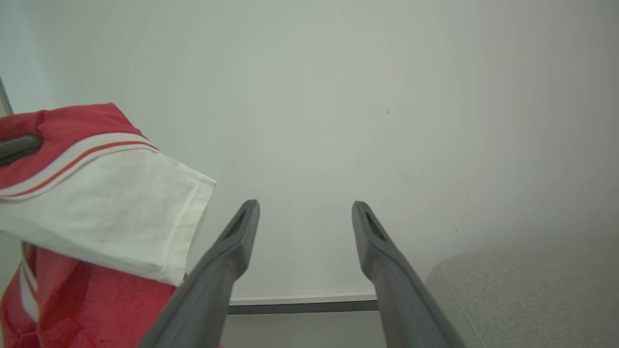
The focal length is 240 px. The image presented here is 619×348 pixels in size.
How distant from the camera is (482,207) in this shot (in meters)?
0.602

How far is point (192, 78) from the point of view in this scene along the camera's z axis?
622 millimetres

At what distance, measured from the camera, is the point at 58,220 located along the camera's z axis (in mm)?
149

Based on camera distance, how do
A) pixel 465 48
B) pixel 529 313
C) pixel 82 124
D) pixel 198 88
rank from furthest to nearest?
pixel 198 88 → pixel 465 48 → pixel 529 313 → pixel 82 124

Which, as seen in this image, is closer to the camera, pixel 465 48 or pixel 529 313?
pixel 529 313

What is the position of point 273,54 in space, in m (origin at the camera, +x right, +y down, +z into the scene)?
(-0.083, -0.344, 0.573)

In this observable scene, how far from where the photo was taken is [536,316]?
0.257m

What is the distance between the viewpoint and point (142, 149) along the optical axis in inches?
7.67

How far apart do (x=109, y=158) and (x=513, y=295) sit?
0.465m

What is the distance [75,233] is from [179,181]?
0.272 feet

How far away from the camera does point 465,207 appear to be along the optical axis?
1.995 ft

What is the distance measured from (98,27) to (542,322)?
110.5cm

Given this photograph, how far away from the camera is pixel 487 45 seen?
491 millimetres

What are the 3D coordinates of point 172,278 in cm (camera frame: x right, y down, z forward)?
(-10.4, 6.5, 17.9)

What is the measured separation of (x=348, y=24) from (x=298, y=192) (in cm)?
42.7

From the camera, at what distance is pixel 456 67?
1.694 ft

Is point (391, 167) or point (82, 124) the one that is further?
point (391, 167)

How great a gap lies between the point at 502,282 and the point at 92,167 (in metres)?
0.481

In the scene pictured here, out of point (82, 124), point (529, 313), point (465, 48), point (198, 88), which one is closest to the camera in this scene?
point (82, 124)

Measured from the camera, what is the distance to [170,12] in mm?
577

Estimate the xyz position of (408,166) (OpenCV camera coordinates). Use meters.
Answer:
(0.259, -0.071, 0.601)

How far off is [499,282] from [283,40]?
641mm

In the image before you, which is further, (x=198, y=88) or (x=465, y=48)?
(x=198, y=88)
